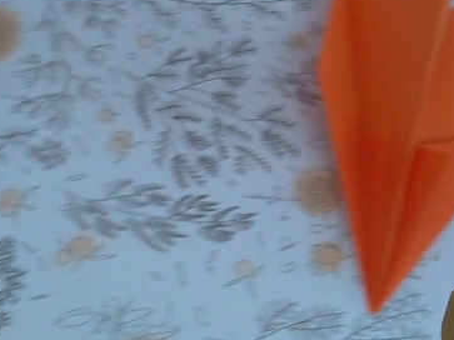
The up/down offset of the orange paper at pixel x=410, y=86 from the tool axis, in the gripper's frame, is 25 millimetres down.
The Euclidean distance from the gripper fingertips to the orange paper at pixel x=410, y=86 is 228 millimetres.
